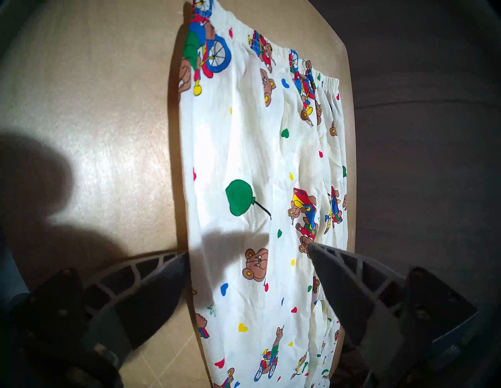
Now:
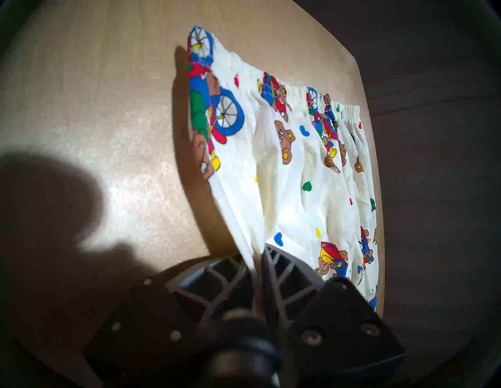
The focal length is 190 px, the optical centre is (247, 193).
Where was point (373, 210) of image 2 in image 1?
[345, 177]
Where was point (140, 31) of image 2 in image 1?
out of view
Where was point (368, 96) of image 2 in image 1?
[357, 88]
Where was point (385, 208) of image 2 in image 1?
[361, 197]
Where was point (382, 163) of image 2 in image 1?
[362, 154]
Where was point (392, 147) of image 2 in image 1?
[374, 140]
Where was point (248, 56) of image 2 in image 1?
[247, 16]
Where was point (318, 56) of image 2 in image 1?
[308, 33]
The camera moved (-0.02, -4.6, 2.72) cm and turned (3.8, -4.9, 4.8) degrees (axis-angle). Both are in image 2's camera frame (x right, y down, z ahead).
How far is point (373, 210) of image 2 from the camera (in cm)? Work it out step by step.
In image 1: (345, 177)
Lens distortion: too large to triangulate
Depth by eye: about 26.0 cm
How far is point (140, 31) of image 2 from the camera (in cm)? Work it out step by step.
In image 1: out of view, so can't triangulate
Depth by eye: about 7.2 cm
